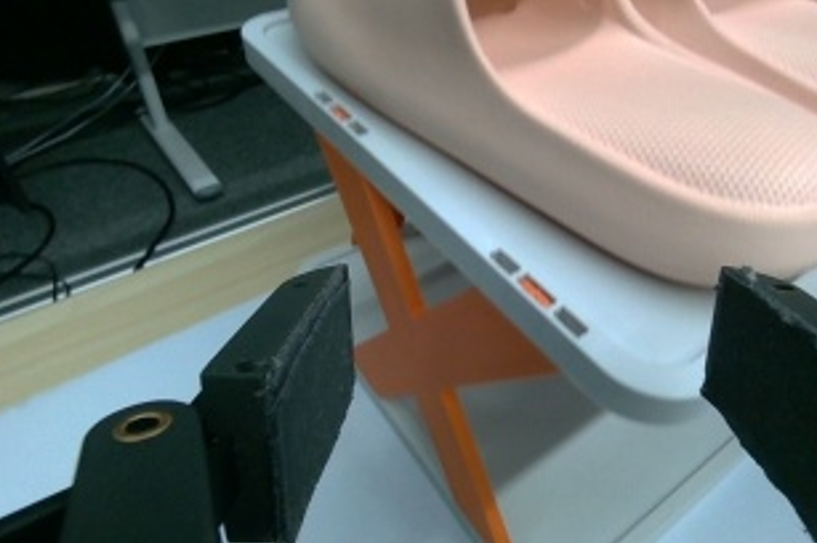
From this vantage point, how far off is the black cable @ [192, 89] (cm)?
185.3
